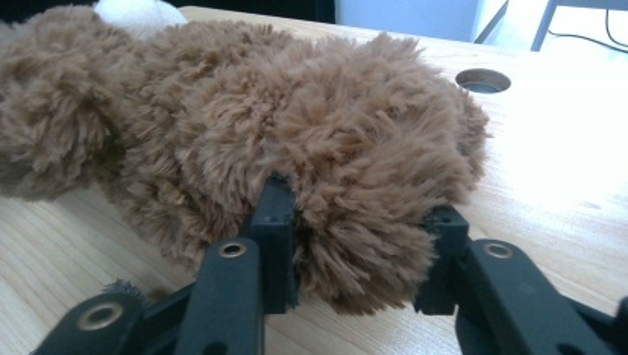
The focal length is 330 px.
Question: Depth of the bear at (223, 109) from the viewer? (in centimeters)
Answer: 10.3

Question: So is the surface at (563, 257) further from the camera than 40 cm, would you say?
Answer: no

Question: What is the Euclidean distance between the surface at (97, 210) and the bear at (223, 109)? (in centimeters)
Answer: 19.4

Question: Depth estimate for the surface at (269, 144), please. (in centimeters)
Answer: 9.2

Question: Based on this photo, what's the distance between the surface at (383, 109) and the surface at (188, 91)? (in centimeters)
Answer: 7.4

Question: How far is it from the surface at (269, 144) over to the surface at (563, 257)? (in centimeters)
Answer: 18.5

Question: Out of the surface at (373, 105) and the surface at (188, 91), which is closer in?
Answer: surface at (373, 105)

Question: Is the surface at (530, 134) in excess of 10 cm from the lens?
Answer: yes

